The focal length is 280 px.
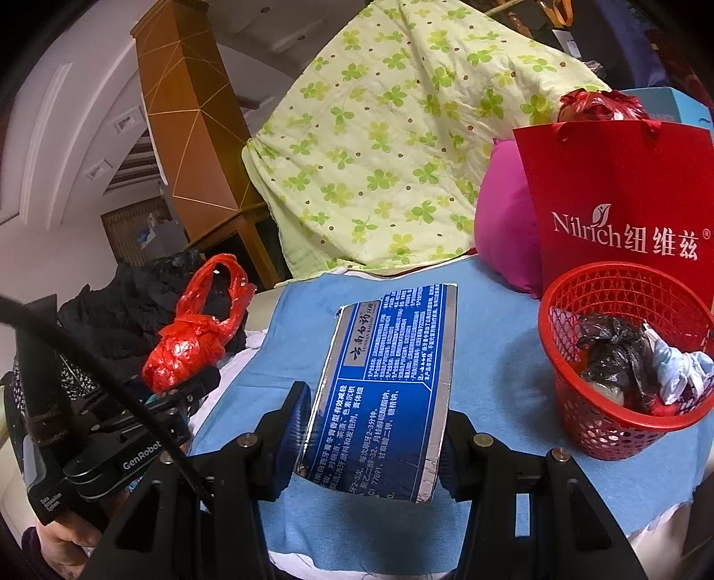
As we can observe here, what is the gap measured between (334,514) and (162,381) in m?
0.24

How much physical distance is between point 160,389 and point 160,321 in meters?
0.74

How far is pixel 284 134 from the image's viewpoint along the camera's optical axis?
1041 millimetres

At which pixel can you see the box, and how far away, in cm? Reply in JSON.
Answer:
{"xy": [386, 393], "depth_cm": 9.5}

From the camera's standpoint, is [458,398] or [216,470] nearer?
[216,470]

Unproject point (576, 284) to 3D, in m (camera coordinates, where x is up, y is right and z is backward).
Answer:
(0.037, 0.259, -0.255)

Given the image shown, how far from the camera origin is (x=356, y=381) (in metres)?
0.10

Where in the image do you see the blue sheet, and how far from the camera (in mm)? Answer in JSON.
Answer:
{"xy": [500, 339], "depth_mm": 421}

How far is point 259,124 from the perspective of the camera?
3.30m

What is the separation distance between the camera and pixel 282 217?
119.1 cm

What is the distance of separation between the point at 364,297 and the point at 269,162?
2.747 feet

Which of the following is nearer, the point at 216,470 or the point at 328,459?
the point at 216,470

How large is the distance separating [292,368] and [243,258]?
30.57 inches

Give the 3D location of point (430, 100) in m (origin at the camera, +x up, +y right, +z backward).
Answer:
(0.846, 0.272, -0.814)

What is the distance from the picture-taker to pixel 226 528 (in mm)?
42

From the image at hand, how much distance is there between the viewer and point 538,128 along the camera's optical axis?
251mm

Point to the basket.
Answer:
(625, 272)

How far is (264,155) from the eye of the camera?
1084 millimetres

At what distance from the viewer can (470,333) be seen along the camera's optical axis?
47.1 centimetres

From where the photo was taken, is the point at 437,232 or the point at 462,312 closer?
the point at 462,312
